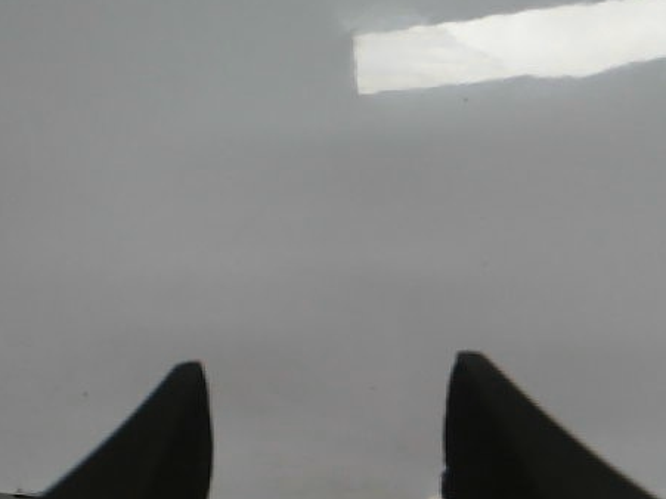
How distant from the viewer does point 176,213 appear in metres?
0.284

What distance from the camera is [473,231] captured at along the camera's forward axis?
26.1 centimetres

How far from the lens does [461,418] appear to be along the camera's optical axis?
4.16 inches

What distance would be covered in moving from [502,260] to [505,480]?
17.5 cm

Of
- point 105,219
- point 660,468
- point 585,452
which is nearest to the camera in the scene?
point 585,452

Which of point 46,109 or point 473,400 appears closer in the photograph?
point 473,400

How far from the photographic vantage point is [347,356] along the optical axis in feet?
0.870

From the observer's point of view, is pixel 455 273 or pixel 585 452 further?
pixel 455 273

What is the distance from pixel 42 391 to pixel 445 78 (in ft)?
0.644

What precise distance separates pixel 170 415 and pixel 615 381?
0.633 feet

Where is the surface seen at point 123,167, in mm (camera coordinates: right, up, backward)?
(-84, 33, -290)

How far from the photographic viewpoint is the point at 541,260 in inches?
10.05

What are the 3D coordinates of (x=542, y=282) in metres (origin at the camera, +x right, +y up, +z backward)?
(0.073, -0.012, -0.255)

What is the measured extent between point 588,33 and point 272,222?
5.32 inches

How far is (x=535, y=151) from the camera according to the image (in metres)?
0.259

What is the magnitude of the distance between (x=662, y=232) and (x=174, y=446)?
20.7 centimetres

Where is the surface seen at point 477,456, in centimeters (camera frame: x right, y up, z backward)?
(1.9, -2.8, -9.9)

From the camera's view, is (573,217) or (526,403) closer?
(526,403)

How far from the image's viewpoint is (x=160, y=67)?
0.292 metres

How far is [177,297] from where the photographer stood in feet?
0.919

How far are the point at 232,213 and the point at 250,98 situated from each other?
46 mm

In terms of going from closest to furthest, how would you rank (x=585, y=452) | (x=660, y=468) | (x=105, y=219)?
(x=585, y=452) → (x=660, y=468) → (x=105, y=219)

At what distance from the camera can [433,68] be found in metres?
0.270
